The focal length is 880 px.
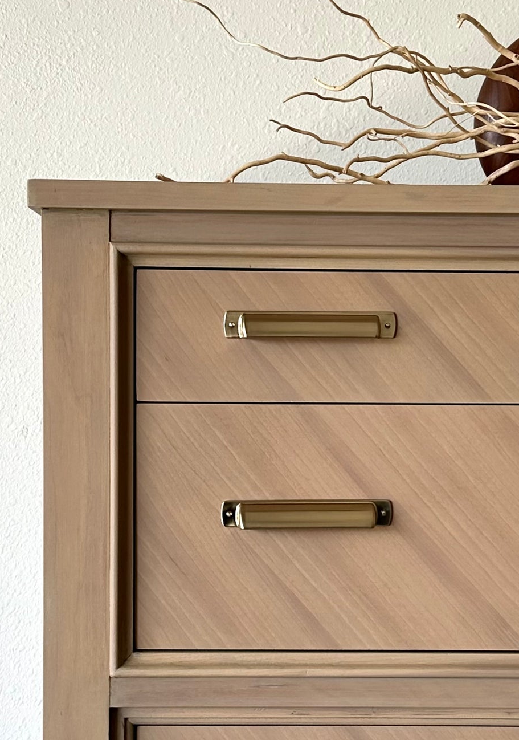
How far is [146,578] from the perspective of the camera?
710mm

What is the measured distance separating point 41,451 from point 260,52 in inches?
22.2

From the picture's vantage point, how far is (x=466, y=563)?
2.34ft

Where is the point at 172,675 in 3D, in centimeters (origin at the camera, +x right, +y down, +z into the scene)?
(-7, 25, 70)

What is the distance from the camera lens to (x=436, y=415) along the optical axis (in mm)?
719

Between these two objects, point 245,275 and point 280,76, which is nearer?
point 245,275

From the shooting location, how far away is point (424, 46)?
1.11 metres

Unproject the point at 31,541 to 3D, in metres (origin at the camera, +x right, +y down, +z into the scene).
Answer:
(-0.28, 0.21, 1.09)

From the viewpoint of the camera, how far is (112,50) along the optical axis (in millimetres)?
1106

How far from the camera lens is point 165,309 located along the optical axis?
72cm

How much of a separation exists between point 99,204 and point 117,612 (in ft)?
1.07

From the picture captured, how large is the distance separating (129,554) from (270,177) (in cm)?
56

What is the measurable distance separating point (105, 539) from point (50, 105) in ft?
2.08

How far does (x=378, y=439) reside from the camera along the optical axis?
717 millimetres

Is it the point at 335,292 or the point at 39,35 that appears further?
the point at 39,35

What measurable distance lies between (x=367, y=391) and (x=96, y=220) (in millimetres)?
260

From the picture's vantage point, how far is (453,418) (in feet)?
2.36

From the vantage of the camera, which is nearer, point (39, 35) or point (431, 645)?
point (431, 645)

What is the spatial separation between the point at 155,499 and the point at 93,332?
0.47 feet

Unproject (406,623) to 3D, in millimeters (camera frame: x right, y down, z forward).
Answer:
(120, 207, 712)

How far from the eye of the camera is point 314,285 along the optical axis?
72 cm
